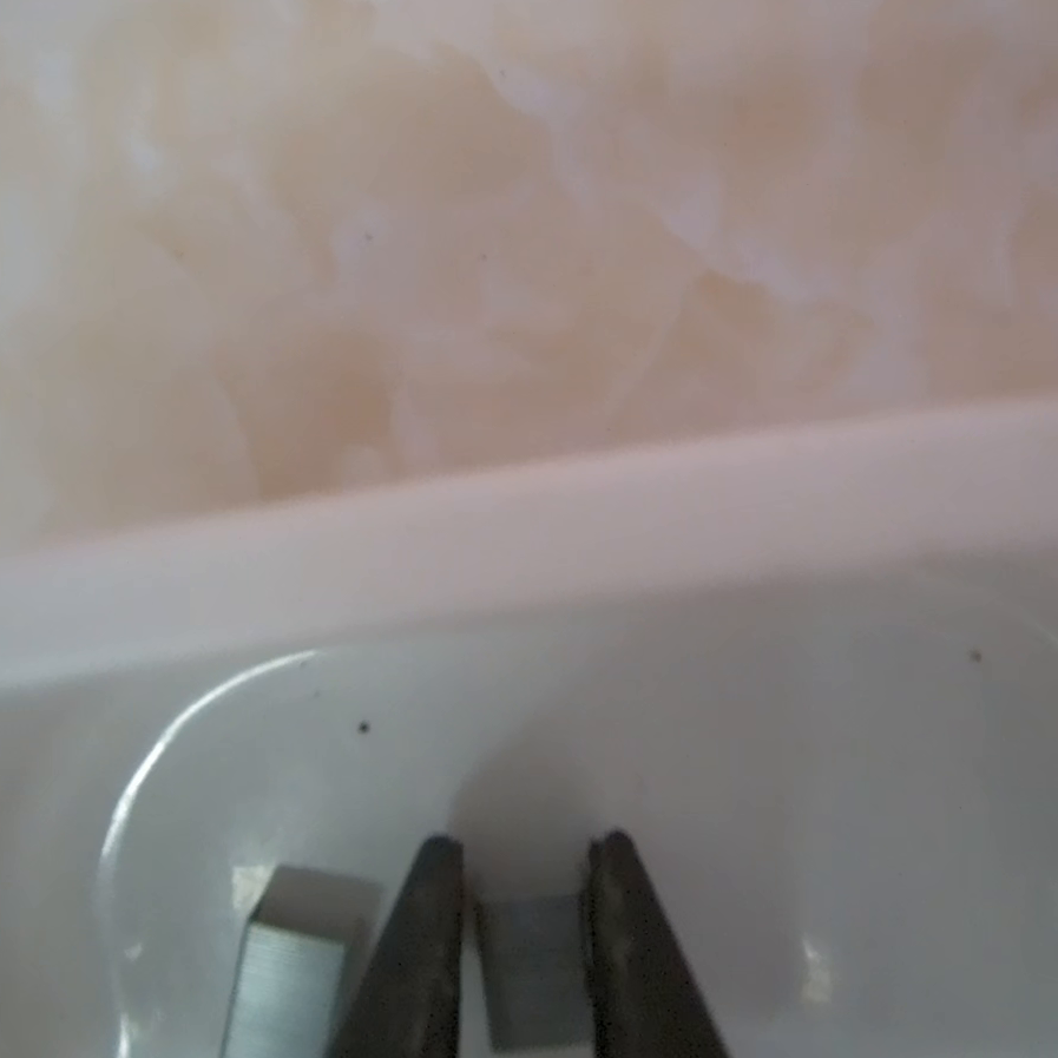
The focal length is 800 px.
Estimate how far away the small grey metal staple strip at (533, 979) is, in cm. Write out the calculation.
Physical size ~ 1.8 cm
Opposite edges: (524, 897), (541, 1049)
Size in pixels = sqrt((541 - 524)**2 + (1049 - 897)**2) = 153 px
Distance = focal length * physical size / size in pixels = 800 * 1.8 / 153 = 9.4 cm
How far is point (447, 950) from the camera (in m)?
0.08
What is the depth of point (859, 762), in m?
0.09
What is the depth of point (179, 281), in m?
0.10
